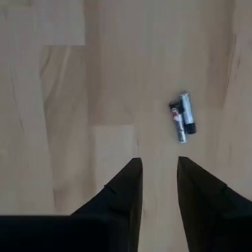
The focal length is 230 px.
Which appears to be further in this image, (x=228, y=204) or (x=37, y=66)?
(x=37, y=66)

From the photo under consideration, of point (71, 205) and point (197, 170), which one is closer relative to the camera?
point (197, 170)

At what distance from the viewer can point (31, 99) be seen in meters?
0.236

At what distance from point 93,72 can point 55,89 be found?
0.139 feet

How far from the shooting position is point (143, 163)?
252mm

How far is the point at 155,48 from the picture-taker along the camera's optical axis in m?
0.217

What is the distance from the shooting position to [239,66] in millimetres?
218

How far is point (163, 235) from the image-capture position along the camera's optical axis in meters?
0.279

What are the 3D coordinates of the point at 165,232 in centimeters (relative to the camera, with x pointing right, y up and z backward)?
(4.9, -13.2, -27.8)

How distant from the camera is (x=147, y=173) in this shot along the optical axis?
0.836 feet

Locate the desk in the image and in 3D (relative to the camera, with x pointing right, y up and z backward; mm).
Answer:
[12, 105], at (-116, 21, -238)

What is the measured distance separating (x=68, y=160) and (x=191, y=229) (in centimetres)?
19.4

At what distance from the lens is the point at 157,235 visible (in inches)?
10.99

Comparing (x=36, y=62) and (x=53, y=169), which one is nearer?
(x=36, y=62)

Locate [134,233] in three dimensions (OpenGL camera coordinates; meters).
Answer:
(0.003, -0.034, -0.071)

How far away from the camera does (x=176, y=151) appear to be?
0.246 meters

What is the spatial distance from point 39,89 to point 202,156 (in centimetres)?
18.6

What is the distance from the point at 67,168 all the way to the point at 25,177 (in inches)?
2.00
